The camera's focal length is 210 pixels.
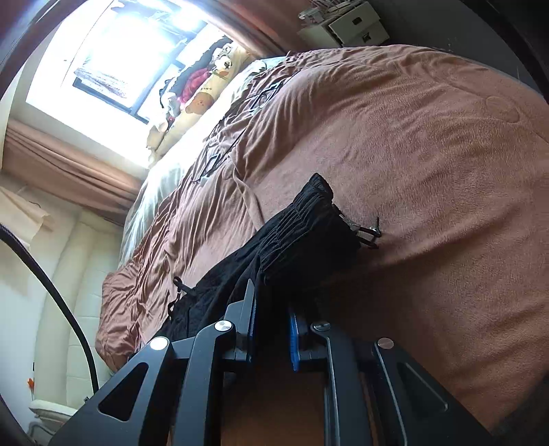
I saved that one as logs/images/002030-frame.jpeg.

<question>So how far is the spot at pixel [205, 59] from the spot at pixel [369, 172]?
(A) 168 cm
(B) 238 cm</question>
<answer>A</answer>
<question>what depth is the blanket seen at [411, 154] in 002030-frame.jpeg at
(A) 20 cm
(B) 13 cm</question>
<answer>A</answer>
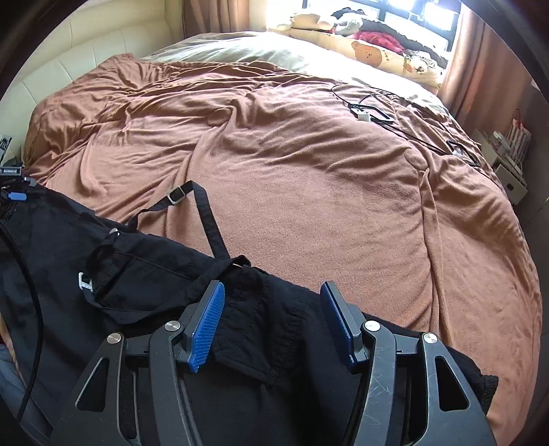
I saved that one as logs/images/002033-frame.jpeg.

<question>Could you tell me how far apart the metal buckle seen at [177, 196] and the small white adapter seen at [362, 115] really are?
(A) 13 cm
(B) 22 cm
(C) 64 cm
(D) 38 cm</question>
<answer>D</answer>
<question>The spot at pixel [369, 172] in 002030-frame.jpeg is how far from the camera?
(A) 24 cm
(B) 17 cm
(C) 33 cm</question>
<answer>A</answer>
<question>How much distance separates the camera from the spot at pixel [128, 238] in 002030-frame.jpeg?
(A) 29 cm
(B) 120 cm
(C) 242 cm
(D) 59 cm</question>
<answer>B</answer>
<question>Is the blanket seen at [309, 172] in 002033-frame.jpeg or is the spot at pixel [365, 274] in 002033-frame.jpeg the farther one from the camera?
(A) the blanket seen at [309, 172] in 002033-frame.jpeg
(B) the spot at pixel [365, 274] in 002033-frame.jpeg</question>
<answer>A</answer>
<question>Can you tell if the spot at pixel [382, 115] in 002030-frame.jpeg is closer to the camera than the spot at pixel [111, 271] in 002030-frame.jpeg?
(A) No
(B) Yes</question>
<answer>B</answer>
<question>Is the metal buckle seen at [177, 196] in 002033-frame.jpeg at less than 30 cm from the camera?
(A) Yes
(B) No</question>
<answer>A</answer>
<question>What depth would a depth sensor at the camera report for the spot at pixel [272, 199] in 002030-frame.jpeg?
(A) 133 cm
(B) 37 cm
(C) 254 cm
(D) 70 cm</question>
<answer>B</answer>
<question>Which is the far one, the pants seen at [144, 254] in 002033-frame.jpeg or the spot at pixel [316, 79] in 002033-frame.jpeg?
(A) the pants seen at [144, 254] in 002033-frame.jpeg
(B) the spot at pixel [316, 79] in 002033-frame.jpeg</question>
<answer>B</answer>
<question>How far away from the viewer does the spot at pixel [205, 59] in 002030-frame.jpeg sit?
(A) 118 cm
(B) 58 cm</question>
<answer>A</answer>
